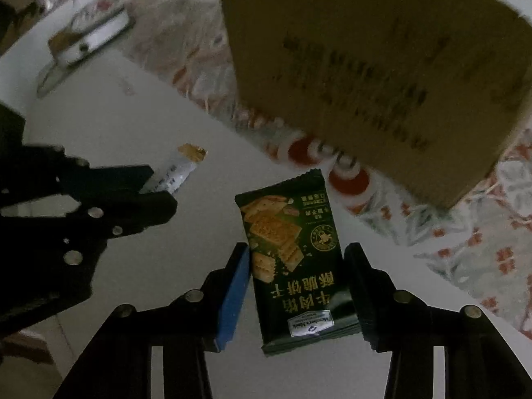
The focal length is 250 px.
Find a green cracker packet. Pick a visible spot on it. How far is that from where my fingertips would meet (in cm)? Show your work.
Where the fingertips would meet: pixel (300, 250), depth ≈ 12.9 cm
Green cracker packet: pixel (304, 303), depth ≈ 9.7 cm
Ahead = object depth − fingertip depth = 9.7 − 12.9 = -3.2 cm
Right of the fingertips ≈ 0.1 cm
Down from the fingertips ≈ 1.5 cm
Straight-line distance = √(ahead² + right² + down²) = √((-3.2)² + 0.1² + 1.5²) = 3.5 cm
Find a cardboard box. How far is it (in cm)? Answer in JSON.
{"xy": [410, 70], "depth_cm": 11.6}
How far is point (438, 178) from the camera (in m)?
0.159
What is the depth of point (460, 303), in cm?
13.9
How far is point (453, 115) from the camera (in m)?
0.118
